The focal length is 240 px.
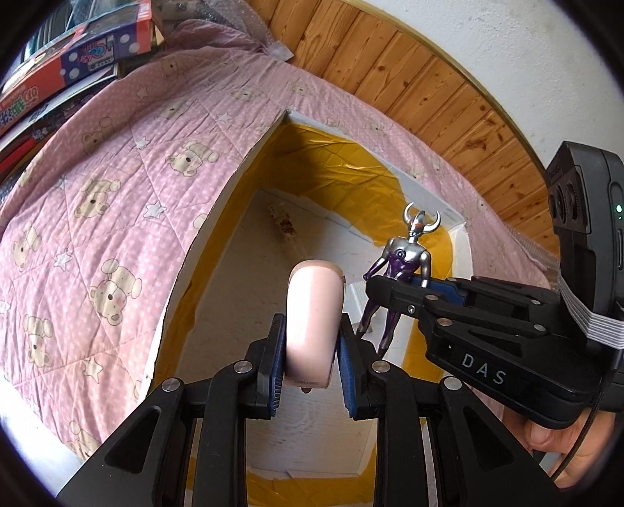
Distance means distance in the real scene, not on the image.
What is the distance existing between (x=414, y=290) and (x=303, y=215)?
18.8 centimetres

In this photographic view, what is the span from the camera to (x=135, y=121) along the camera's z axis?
24.6 cm

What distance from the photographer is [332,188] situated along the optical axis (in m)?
0.251

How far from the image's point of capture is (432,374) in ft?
0.629

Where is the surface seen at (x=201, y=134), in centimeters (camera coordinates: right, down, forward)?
(-15.0, -17.5, 28.1)

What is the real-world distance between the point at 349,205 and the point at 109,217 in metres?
0.280

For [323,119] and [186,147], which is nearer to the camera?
[186,147]

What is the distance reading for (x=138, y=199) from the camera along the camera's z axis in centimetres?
22.0

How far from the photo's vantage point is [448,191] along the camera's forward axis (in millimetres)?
477

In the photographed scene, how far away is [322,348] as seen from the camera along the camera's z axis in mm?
95

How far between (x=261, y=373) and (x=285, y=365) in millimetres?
25

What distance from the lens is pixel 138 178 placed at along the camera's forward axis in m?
0.226

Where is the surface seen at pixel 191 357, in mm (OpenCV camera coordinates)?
(-108, 91, 191)

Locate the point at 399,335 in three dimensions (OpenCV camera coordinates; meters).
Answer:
(0.109, 0.092, 0.265)

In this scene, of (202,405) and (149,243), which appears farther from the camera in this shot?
(149,243)

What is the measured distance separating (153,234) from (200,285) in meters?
0.101

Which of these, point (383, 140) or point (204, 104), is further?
point (383, 140)

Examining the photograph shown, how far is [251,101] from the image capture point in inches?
13.44

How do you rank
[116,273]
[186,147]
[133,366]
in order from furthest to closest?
[186,147]
[116,273]
[133,366]

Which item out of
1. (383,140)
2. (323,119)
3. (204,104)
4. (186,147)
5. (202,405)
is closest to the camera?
(202,405)

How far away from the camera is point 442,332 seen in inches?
3.28

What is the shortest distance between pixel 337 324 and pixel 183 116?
1.193ft

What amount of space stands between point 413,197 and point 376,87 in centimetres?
40.8
